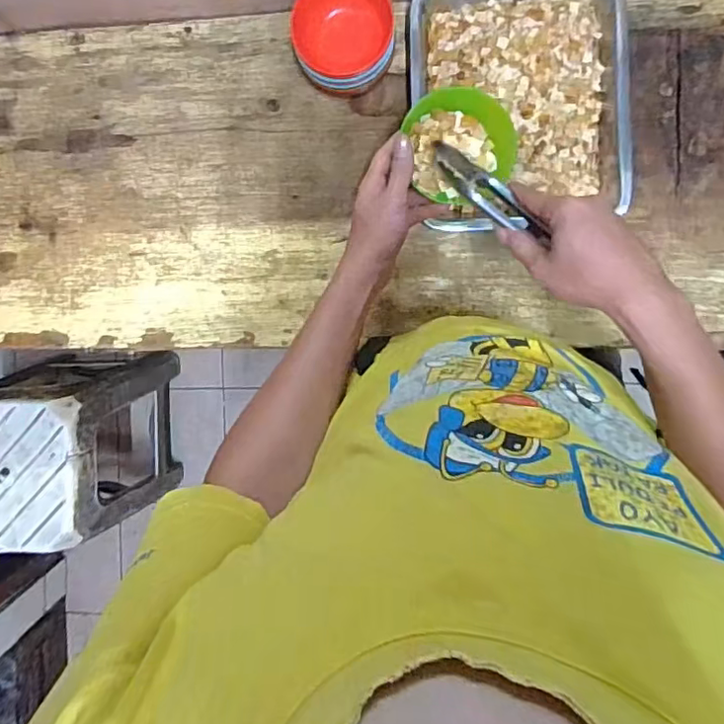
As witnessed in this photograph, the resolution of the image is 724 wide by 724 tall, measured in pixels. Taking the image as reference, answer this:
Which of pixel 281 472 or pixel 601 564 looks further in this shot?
pixel 281 472

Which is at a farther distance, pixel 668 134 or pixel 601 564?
pixel 668 134

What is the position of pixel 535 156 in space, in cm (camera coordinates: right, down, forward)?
(20.2, -24.4, 66.5)

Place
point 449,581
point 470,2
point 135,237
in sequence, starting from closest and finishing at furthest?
point 449,581
point 470,2
point 135,237

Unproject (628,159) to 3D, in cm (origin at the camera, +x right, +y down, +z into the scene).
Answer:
(30.5, -23.7, 66.4)

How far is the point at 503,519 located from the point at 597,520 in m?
0.043

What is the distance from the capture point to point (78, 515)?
112.6cm

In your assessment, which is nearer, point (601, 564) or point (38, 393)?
point (601, 564)

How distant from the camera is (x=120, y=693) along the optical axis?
10.55 inches

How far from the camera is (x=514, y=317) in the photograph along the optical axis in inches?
28.79

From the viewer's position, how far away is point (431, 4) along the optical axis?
0.670m

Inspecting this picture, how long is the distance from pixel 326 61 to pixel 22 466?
37.89 inches

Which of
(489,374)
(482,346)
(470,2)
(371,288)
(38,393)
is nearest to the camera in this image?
(489,374)

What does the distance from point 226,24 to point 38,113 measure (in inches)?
11.59

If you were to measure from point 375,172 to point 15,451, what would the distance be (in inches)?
37.45

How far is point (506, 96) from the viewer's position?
64.7 cm

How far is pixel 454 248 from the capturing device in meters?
0.724

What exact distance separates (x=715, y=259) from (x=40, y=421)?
112.5 cm

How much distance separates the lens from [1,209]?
2.452 ft

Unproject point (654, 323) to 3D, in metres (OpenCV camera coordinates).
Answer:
(0.206, -0.032, 0.433)

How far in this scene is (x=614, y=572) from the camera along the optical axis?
0.874 ft

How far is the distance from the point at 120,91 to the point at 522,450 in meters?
0.695

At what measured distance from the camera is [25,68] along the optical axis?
716mm
